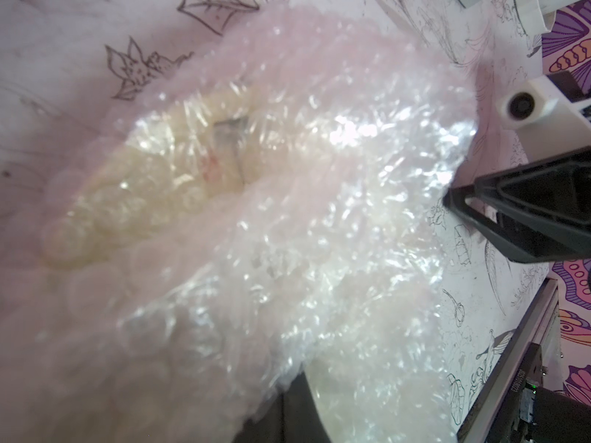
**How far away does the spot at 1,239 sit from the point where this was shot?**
5.8 cm

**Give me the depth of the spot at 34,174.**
6.1 cm

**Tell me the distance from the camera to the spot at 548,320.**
44.8 cm

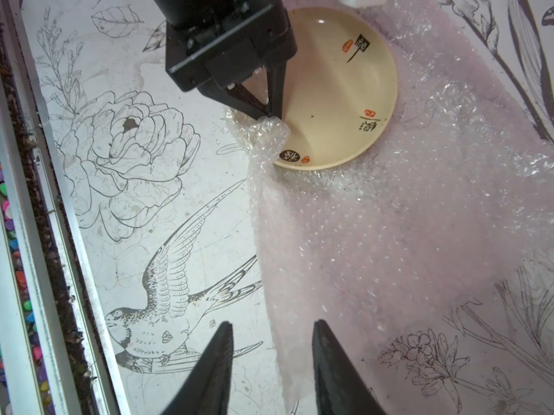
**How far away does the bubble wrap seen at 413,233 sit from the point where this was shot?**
20.3 cm

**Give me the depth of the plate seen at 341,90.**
23.1 cm

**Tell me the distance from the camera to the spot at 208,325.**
18.9 cm

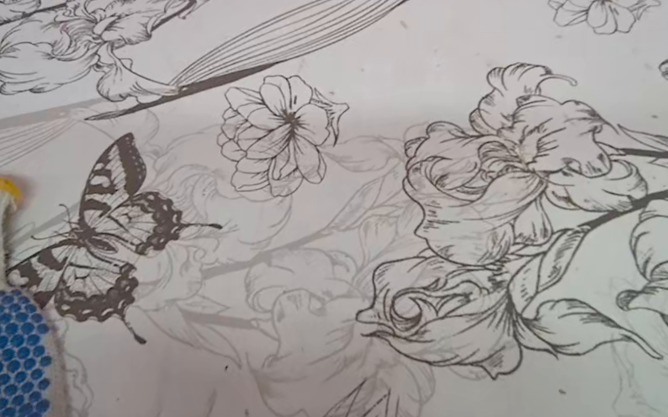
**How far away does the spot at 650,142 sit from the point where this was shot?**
22.3 cm

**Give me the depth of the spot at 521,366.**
17.8 cm

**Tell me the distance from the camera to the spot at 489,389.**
17.5 cm

